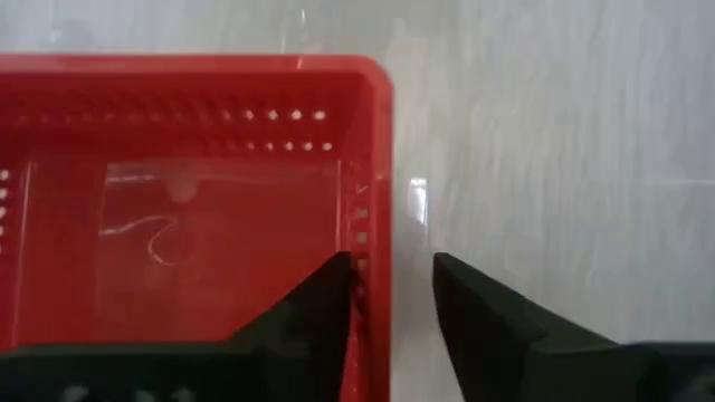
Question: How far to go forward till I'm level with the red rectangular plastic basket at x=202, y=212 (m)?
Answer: 0.036 meters

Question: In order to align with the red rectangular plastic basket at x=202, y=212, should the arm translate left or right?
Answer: left

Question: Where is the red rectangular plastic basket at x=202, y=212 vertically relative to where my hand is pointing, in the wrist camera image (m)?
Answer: 0.003 meters up

